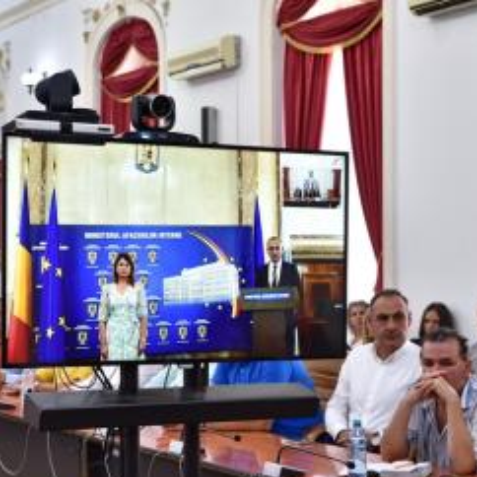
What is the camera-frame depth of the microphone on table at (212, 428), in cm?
436.3
